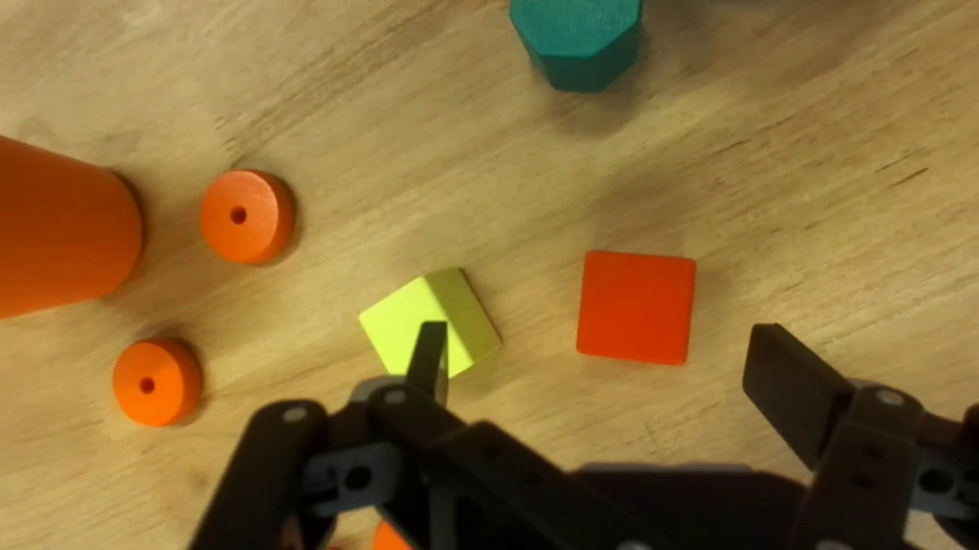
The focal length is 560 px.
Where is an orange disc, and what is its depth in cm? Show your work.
Position in the image: (246, 212)
Edges: (247, 169), (247, 263)
Size in the image = 263 - 169 = 94 px
Actual size: about 3.6 cm
Distance = focal length * actual size / size in the image = 560 * 3.6 / 94 = 21.4 cm
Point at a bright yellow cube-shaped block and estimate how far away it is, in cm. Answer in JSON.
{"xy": [437, 299], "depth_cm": 18.4}
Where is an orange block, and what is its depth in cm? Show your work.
Position in the image: (637, 287)
Edges: (580, 302), (691, 312)
Size in the image = sqrt((691 - 580)^2 + (312 - 302)^2) = 111 px
Actual size: about 3.3 cm
Distance = focal length * actual size / size in the image = 560 * 3.3 / 111 = 16.6 cm
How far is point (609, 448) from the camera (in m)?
0.202
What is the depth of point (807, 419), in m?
0.131
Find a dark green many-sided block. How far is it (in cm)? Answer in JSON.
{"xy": [579, 33], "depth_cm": 16.1}
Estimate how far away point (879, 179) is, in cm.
18.0
